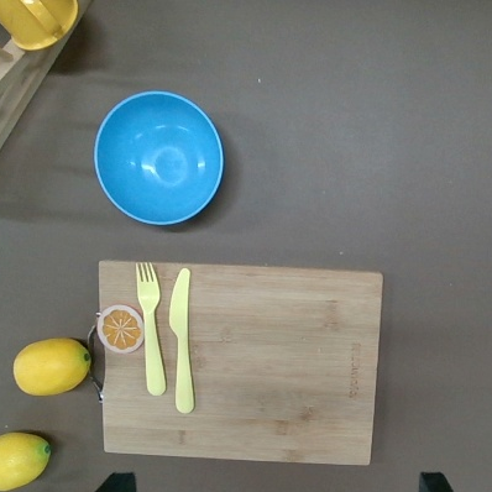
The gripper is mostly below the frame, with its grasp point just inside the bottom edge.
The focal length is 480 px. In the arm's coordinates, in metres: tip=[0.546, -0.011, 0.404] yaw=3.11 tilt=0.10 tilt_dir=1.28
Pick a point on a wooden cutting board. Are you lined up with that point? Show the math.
Wooden cutting board: at (284, 339)
Going straight down, the gripper lands at: (309, 292)
Gap right in the picture ≈ -0.029 m
Gap up in the picture ≈ -0.056 m
Picture right, in the arm's axes = (cos(yaw), sin(yaw)) = (cos(3.11), sin(3.11)) = (-1.000, 0.032)
Picture up, in the arm's axes = (-sin(yaw), cos(yaw)) = (-0.032, -1.000)
Move = gap right * picture right + gap up * picture up = -0.029 * (-1.000, 0.032) + (-0.056) * (-0.032, -1.000) = (0.031, 0.055) m
Goal = tip + move = (0.546, -0.011) + (0.031, 0.055) = (0.577, 0.044) m
Length of the move = sqrt(0.031^2 + 0.055^2) = 0.063 m
Lined up (within 0.02 m)? 0.063 >= 0.02, so no
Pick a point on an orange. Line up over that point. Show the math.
Orange: at (120, 324)
Going straight down, the gripper lands at: (309, 292)
Gap right in the picture ≈ -0.221 m
Gap up in the picture ≈ -0.034 m
Picture right, in the arm's axes = (cos(yaw), sin(yaw)) = (cos(3.11), sin(3.11)) = (-1.000, 0.032)
Picture up, in the arm's axes = (-sin(yaw), cos(yaw)) = (-0.032, -1.000)
Move = gap right * picture right + gap up * picture up = -0.221 * (-1.000, 0.032) + (-0.034) * (-0.032, -1.000) = (0.222, 0.027) m
Goal = tip + move = (0.546, -0.011) + (0.222, 0.027) = (0.768, 0.016) m
Length of the move = sqrt(0.222^2 + 0.027^2) = 0.224 m
Already lined up (within 0.02 m)? 0.224 >= 0.02, so no
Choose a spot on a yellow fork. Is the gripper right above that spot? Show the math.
Yellow fork: at (145, 271)
Going straight down, the gripper lands at: (309, 292)
Gap right in the picture ≈ -0.187 m
Gap up in the picture ≈ 0.027 m
Picture right, in the arm's axes = (cos(yaw), sin(yaw)) = (cos(3.11), sin(3.11)) = (-1.000, 0.032)
Picture up, in the arm's axes = (-sin(yaw), cos(yaw)) = (-0.032, -1.000)
Move = gap right * picture right + gap up * picture up = -0.187 * (-1.000, 0.032) + 0.027 * (-0.032, -1.000) = (0.186, -0.033) m
Goal = tip + move = (0.546, -0.011) + (0.186, -0.033) = (0.732, -0.044) m
Length of the move = sqrt(0.186^2 + (-0.033)^2) = 0.189 m
Lined up (within 0.02 m)? 0.189 >= 0.02, so no
